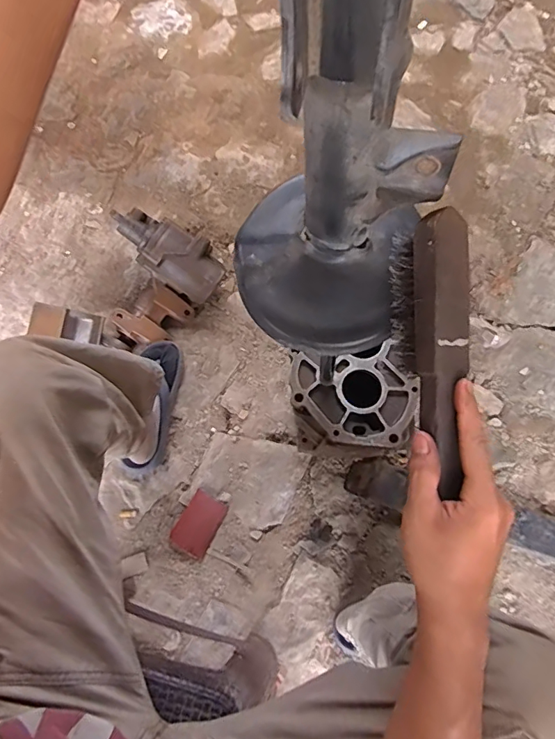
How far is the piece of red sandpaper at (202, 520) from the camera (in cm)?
86.4
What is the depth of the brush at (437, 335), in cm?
34.7
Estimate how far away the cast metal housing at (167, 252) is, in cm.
96.0
